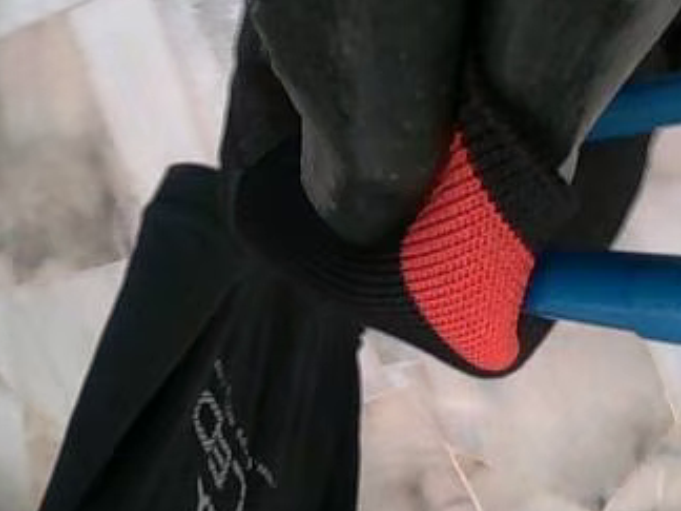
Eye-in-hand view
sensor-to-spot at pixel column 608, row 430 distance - 106.7 cm.
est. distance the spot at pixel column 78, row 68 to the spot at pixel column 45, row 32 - 5.2 cm.
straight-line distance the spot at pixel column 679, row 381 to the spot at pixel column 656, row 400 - 4.1 cm.
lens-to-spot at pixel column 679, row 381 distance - 99.8 cm.
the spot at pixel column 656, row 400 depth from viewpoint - 102.3 cm.
